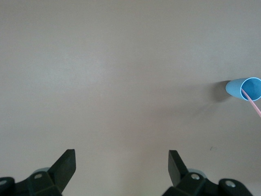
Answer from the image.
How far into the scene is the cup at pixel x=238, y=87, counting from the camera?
20.3 in
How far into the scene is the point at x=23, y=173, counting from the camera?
25.8 in
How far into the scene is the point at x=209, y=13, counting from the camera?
22.4 in
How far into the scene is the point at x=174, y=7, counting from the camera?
22.3 in
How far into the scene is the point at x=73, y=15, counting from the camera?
22.5 in
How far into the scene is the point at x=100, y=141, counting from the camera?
25.1 in
